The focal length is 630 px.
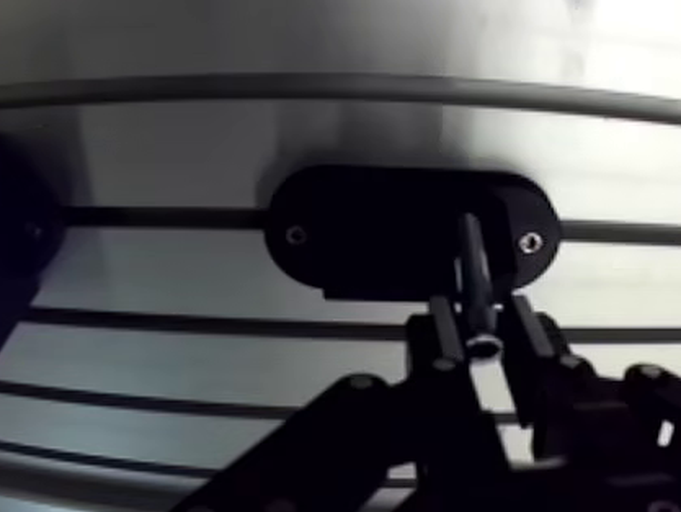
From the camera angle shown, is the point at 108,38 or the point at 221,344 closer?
the point at 108,38

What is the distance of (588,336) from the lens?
0.251m

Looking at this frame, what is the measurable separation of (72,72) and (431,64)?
0.402 ft

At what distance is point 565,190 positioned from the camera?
8.37 inches

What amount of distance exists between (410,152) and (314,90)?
0.039 meters

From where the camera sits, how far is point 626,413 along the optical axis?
0.106 metres

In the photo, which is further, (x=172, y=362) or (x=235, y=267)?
(x=172, y=362)

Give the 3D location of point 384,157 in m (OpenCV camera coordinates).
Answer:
(0.015, -0.033, 0.211)

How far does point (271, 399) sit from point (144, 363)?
60 mm

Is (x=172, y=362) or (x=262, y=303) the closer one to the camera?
(x=262, y=303)

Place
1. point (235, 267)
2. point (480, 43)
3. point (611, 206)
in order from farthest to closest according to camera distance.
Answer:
point (235, 267) → point (611, 206) → point (480, 43)

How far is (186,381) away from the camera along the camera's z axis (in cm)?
27.2

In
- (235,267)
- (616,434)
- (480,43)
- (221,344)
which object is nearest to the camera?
(616,434)

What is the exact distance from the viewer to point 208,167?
216mm

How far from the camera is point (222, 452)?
29.7 centimetres

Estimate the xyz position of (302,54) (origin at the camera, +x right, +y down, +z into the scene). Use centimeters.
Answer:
(-1.2, -6.4, 19.2)

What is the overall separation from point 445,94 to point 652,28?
0.075 m

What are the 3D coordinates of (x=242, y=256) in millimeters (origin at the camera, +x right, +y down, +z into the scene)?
(-37, 0, 235)

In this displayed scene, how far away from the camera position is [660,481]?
85 millimetres

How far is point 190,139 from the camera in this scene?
0.211 metres

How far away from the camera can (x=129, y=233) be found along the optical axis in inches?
9.15

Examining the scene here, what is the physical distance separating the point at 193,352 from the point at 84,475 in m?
0.130

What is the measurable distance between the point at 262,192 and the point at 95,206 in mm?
71
